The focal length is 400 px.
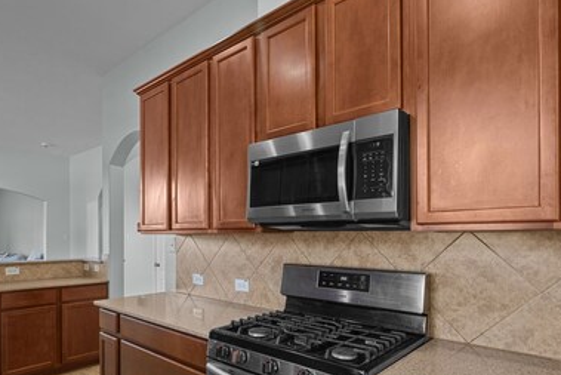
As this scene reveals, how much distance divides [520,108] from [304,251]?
122 cm

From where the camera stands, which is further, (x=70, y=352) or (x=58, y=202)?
(x=58, y=202)

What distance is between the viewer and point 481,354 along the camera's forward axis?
1508 millimetres

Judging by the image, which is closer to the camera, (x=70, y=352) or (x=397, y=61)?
(x=397, y=61)

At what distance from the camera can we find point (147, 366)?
211 centimetres

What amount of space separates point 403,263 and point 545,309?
1.81 feet

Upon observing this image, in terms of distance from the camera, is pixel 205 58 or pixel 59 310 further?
pixel 59 310

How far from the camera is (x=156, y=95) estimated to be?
281 centimetres

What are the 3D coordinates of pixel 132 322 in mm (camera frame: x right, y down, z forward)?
(-898, 815, 2235)

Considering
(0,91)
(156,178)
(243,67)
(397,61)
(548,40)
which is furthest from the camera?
(0,91)

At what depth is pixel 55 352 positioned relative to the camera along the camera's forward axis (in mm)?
3444

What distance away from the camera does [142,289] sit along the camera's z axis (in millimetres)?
4687

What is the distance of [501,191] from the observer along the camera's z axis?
4.61 ft

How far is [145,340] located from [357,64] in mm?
1783

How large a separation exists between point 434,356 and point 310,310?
2.36 ft

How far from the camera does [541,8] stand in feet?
4.62

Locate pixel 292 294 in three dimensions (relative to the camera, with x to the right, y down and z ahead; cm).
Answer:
(6, 59, 213)

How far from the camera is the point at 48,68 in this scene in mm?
4074

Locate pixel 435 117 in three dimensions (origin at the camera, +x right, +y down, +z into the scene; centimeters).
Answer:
(55, -24, 156)

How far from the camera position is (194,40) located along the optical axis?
3281mm

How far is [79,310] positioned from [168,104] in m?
2.38

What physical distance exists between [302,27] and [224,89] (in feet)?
1.87

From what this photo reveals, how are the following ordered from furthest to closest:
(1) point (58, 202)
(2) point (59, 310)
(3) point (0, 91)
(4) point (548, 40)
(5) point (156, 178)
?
1. (1) point (58, 202)
2. (3) point (0, 91)
3. (2) point (59, 310)
4. (5) point (156, 178)
5. (4) point (548, 40)
